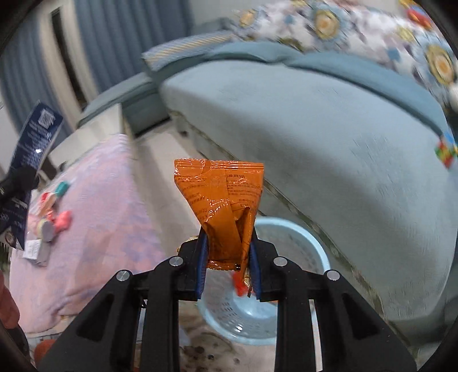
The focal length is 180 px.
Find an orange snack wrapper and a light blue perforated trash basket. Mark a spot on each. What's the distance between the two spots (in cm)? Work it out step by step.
Orange snack wrapper: pixel (221, 200), depth ≈ 10.0 cm
Light blue perforated trash basket: pixel (312, 243), depth ≈ 32.3 cm
Gap across the image ≈ 20.8 cm
Depth gap = 32.3 − 10.0 = 22.3 cm
Straight-line distance = √(gap across the image² + depth gap²) = √(20.8² + 22.3²) = 30.5 cm
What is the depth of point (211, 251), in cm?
10.1
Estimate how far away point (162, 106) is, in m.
1.258
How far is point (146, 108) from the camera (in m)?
1.198
